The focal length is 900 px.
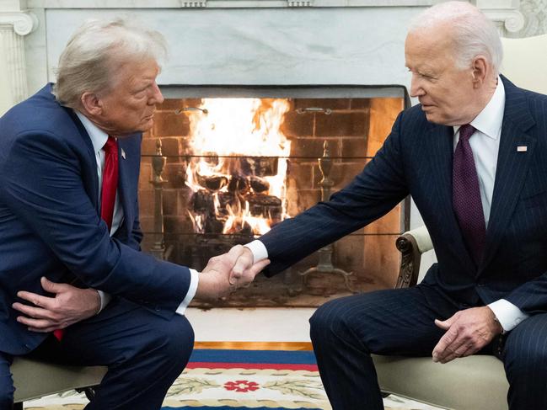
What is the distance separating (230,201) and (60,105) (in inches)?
79.5

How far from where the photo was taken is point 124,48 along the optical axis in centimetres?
220

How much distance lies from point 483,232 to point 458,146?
24 centimetres

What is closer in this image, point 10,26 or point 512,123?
point 512,123

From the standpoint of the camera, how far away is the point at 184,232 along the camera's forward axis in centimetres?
428

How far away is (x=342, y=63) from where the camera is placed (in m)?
4.00

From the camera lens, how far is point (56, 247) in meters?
2.17

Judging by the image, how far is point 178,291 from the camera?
2.31 meters

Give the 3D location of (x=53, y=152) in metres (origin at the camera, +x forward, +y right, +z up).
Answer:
(2.15, -0.53, 0.13)

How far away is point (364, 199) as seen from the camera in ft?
8.36

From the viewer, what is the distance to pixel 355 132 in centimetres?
416

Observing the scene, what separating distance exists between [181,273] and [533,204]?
35.5 inches

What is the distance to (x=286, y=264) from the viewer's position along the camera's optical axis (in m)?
2.55

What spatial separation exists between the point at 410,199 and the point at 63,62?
229cm

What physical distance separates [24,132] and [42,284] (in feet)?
1.24

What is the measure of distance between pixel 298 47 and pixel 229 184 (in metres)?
0.72

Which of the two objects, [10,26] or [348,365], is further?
[10,26]

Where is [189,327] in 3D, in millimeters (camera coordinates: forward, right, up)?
(2379, -223, -324)

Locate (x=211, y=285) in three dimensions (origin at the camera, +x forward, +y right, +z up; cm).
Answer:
(239, -16, -22)

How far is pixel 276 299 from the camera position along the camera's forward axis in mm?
4305

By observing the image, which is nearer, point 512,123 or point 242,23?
point 512,123
